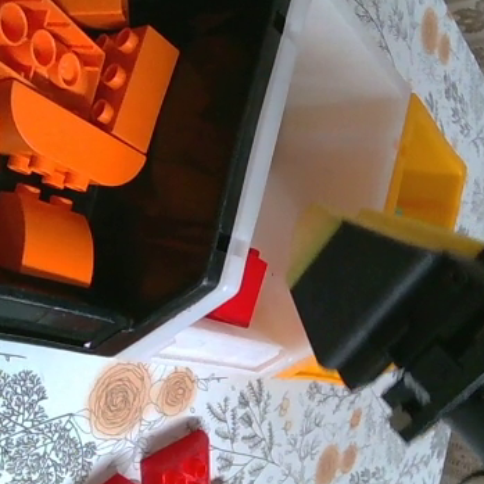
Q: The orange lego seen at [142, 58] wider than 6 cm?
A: Nope
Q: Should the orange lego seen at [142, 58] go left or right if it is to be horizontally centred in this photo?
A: Right
